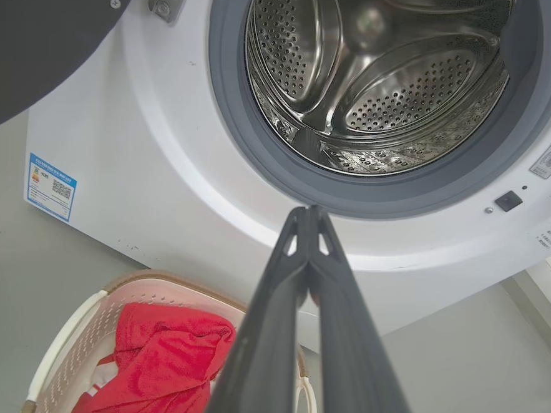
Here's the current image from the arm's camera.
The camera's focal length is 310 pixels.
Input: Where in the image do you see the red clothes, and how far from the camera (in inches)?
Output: x=166, y=362, 15.5 inches
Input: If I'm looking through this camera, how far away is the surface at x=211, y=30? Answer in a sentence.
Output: From the lens, the surface at x=211, y=30 is about 11.8 inches away.
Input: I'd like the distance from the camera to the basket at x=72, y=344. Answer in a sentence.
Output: The distance from the camera to the basket at x=72, y=344 is 13.9 inches.
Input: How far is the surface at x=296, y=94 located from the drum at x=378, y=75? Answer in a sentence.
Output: The straight-line distance between the surface at x=296, y=94 and the drum at x=378, y=75 is 7.7 inches.
